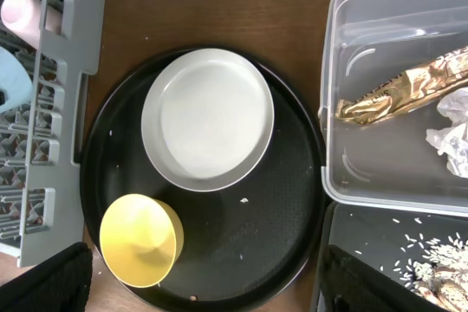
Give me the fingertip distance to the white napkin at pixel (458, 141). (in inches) The white napkin at pixel (458, 141) is 10.5 in away.
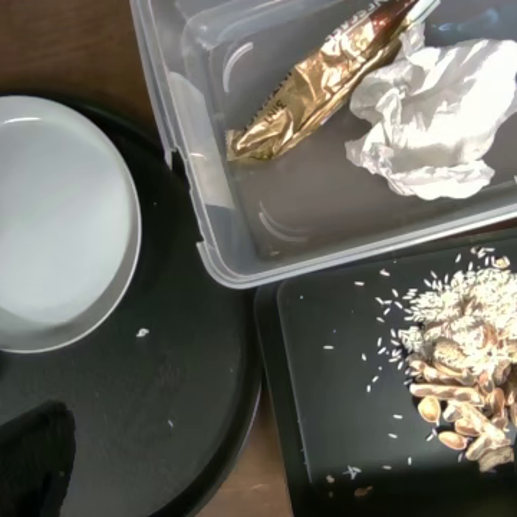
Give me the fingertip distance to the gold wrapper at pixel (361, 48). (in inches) The gold wrapper is 10.7 in away.
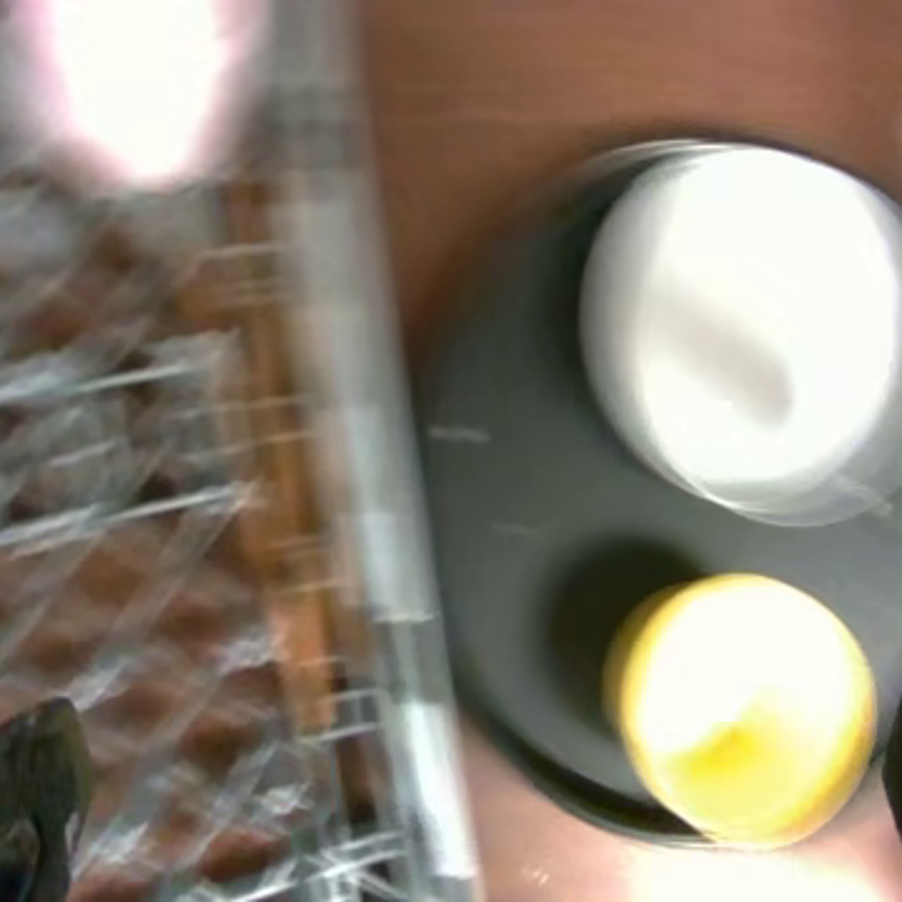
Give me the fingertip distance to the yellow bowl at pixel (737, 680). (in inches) The yellow bowl is 14.2 in away.
